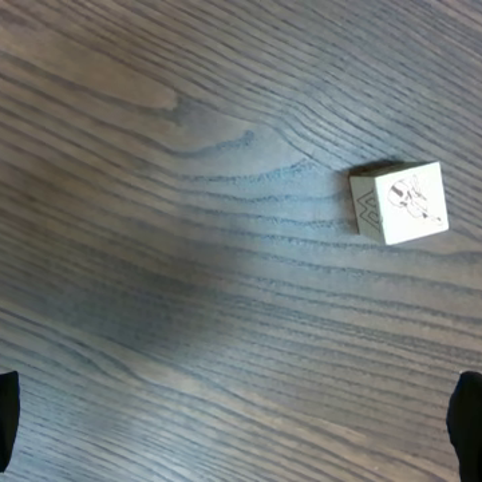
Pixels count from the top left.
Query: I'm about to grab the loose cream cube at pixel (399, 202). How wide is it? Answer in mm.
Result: ~39 millimetres
